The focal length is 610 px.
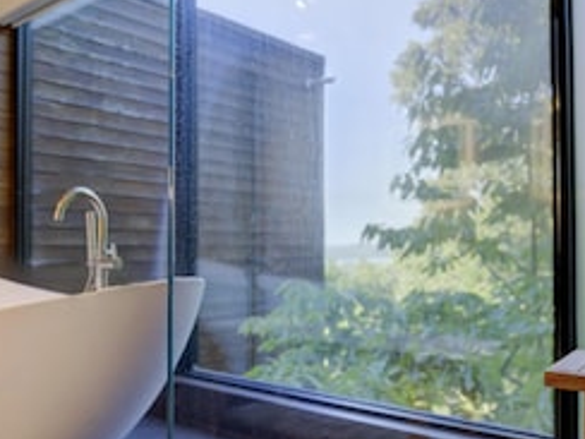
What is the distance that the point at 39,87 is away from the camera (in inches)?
144

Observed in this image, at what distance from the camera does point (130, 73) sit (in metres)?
2.79

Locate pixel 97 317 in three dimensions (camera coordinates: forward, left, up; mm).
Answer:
(1621, 558, -277)

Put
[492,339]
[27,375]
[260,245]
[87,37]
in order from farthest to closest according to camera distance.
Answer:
[87,37], [492,339], [27,375], [260,245]

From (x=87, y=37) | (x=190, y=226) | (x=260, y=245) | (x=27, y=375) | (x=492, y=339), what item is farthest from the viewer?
(x=87, y=37)

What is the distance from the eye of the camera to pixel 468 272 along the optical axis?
2.03m

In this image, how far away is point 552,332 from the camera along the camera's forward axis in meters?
2.17

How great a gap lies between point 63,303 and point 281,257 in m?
0.64

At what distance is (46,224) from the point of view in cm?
350

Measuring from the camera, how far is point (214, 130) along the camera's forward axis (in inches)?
47.7

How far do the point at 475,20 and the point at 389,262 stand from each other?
80 cm

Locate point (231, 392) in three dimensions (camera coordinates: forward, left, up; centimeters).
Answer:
(127, 14, -37)

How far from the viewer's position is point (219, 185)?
122cm

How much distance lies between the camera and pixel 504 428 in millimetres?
2118

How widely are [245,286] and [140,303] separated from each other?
461 mm

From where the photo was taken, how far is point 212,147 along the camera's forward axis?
1.20 metres

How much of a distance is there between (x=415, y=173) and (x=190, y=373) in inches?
41.6

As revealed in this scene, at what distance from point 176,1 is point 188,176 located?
301 millimetres

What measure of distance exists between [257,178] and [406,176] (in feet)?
2.28

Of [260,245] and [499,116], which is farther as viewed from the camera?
[499,116]

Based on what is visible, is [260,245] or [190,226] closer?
[190,226]

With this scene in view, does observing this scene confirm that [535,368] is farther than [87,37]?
No

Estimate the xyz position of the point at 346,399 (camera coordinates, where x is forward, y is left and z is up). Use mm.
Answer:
(1745, -127, -503)
